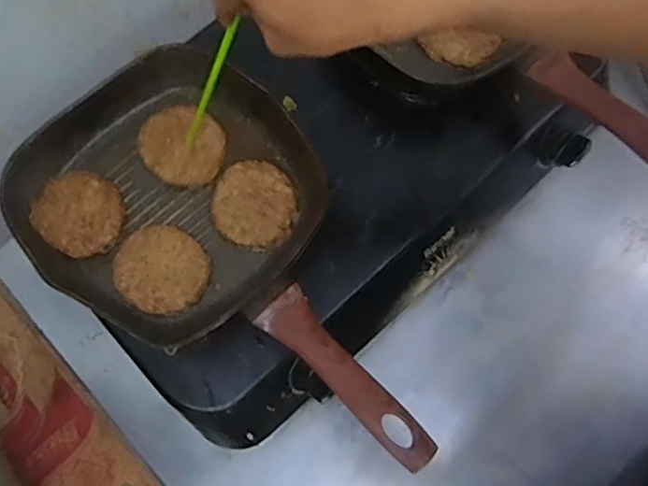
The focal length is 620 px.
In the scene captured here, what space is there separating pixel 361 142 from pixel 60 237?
0.295 m

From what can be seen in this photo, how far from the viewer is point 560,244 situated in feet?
2.346

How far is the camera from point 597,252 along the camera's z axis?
705mm

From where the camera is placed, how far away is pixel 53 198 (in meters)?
0.553

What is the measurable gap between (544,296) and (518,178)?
139 millimetres

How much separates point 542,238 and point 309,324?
13.61 inches

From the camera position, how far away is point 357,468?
25.26 inches

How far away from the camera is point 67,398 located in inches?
25.61

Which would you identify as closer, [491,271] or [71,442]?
[71,442]

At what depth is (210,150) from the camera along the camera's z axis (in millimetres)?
578

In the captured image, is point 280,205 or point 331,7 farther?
point 280,205

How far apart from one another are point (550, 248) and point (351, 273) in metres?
0.257

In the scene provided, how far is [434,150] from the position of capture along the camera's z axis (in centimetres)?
62.7

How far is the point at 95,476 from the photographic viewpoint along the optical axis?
0.626 meters

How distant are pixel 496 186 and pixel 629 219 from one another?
19.7 centimetres

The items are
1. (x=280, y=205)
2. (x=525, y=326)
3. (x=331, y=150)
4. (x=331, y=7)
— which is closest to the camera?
(x=331, y=7)

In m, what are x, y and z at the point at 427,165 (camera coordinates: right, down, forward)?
(0.104, -0.077, 0.625)

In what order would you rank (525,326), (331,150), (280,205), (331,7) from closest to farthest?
(331,7) → (280,205) → (331,150) → (525,326)

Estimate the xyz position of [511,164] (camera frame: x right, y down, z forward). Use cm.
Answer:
(19.4, -8.1, 64.3)

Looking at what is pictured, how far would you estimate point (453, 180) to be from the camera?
0.625m

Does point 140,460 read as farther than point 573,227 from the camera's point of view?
No

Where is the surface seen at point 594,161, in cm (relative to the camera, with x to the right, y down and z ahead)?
(32.7, -9.9, 75.6)

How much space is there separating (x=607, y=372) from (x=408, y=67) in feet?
1.244
